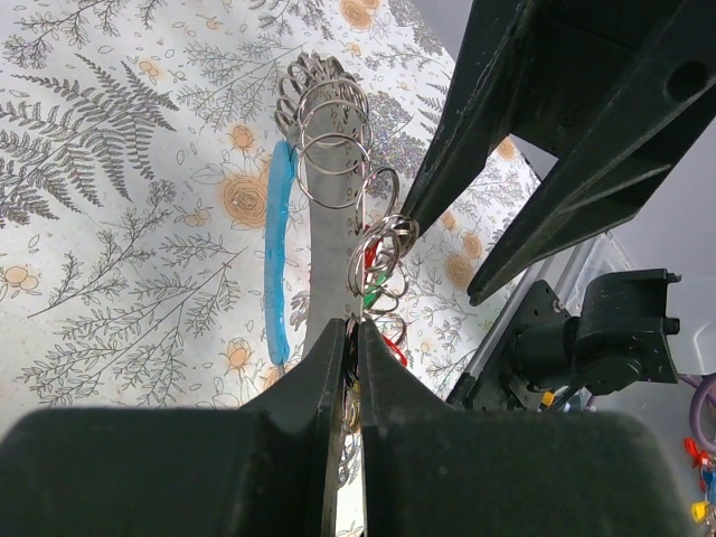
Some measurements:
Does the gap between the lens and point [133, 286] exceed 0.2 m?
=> yep
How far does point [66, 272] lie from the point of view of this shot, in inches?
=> 10.0 in
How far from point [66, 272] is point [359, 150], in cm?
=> 21.3 cm
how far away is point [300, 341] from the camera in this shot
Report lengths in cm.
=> 32.3 cm
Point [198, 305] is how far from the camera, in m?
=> 0.291 m
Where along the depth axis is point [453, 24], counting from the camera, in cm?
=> 57.7 cm
